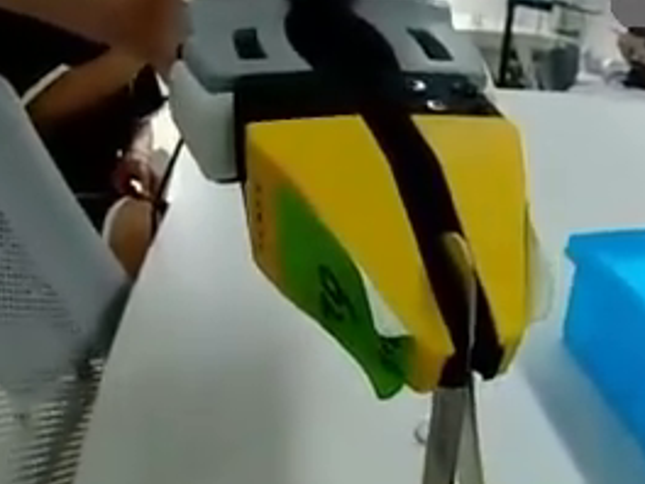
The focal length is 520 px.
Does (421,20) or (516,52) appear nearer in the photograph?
(421,20)

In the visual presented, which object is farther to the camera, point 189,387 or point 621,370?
point 189,387

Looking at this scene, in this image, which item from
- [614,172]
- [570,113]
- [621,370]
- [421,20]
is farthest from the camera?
[570,113]

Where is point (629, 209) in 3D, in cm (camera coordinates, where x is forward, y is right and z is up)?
(36.4, 24.4, 3.2)

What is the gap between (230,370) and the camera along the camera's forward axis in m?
0.233

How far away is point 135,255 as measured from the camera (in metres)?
0.718

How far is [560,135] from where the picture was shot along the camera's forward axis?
550 millimetres

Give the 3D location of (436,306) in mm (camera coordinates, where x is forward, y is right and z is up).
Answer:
(80, 18, -10)

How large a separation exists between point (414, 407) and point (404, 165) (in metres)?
0.132

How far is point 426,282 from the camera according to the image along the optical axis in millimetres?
82

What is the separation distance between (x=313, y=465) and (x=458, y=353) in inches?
4.92

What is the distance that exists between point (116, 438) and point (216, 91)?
0.513 feet

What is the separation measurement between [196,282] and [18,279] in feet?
0.358

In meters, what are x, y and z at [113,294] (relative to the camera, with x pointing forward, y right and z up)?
(0.302, -0.131, -0.028)

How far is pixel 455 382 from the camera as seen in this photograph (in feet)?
0.259

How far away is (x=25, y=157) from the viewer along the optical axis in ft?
0.857

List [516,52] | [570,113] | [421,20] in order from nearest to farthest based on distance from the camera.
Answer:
[421,20], [570,113], [516,52]

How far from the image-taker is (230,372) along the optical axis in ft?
0.756

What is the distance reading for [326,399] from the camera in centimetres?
21.0

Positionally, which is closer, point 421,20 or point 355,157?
point 355,157

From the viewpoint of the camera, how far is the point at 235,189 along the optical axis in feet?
1.419

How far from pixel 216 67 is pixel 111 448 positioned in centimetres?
16.0

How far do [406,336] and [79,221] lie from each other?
10.65 inches
